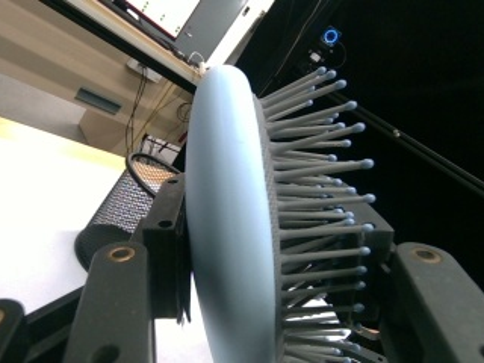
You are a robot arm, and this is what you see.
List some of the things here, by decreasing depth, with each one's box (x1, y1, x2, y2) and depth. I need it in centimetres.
white power strip: [127, 59, 162, 83]; 147.1 cm
black mesh basket: [88, 153, 178, 233]; 26.9 cm

